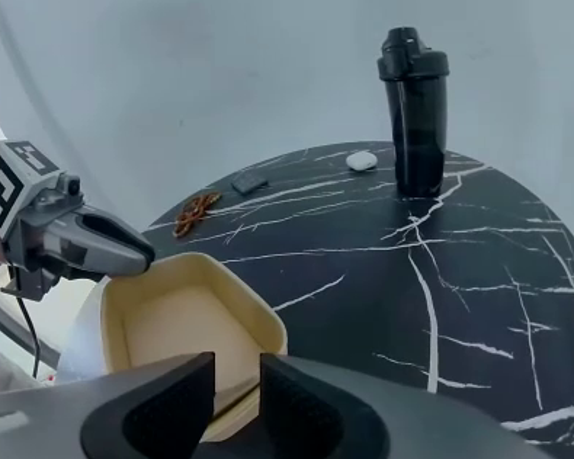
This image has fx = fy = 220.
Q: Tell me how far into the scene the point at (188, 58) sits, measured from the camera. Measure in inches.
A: 17.9 inches.
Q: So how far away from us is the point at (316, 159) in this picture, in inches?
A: 21.3 inches.
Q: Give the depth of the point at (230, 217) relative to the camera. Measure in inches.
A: 16.3 inches.
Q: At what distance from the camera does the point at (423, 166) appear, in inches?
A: 11.4 inches.
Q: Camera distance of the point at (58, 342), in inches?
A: 29.4 inches.
